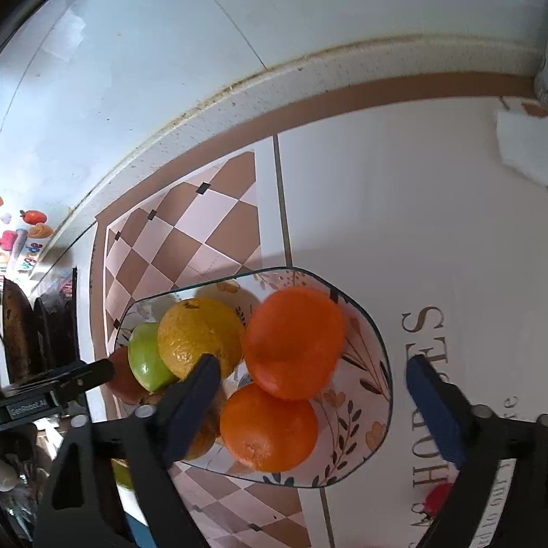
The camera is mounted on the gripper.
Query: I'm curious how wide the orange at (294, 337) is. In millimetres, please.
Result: 51 mm
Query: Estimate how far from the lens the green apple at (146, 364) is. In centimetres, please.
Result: 16.4 cm
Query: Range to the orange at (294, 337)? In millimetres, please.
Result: 128 mm
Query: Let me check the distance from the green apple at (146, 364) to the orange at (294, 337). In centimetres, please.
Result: 12.8 cm
